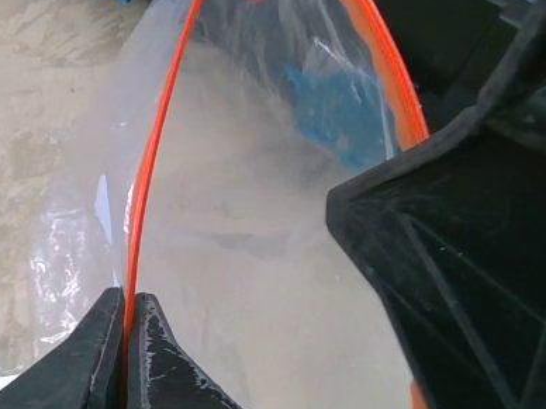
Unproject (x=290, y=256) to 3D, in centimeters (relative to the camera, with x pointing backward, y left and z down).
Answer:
(-43.4, -1.0, 3.6)

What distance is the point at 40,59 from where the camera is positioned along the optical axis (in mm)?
493

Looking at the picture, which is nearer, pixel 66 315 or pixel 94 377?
pixel 94 377

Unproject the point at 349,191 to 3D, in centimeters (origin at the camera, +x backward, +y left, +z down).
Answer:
(-14.1, -1.6, -0.3)

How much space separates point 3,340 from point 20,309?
0.025 m

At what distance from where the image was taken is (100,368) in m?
0.090

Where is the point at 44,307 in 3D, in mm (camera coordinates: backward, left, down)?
(-419, 165, 75)

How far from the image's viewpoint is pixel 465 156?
0.109 meters

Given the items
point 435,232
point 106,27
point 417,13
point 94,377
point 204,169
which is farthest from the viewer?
point 106,27

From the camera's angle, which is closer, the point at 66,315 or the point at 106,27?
the point at 66,315

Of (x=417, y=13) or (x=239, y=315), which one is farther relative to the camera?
(x=239, y=315)

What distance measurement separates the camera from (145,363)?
0.305 ft

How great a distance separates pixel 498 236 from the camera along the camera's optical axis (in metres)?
0.107

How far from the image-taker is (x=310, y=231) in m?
0.438

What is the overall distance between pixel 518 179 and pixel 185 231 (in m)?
0.359

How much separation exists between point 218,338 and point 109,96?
21.1 centimetres

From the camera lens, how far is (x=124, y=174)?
0.449 m

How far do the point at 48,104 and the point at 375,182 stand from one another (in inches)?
16.17

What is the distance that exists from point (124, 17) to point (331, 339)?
0.312 meters

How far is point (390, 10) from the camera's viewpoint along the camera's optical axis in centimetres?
29.0

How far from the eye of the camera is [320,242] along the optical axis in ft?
1.428

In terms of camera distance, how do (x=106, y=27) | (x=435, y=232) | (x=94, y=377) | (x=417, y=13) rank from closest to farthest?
(x=94, y=377), (x=435, y=232), (x=417, y=13), (x=106, y=27)

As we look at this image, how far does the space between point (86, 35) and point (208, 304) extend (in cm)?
25.4
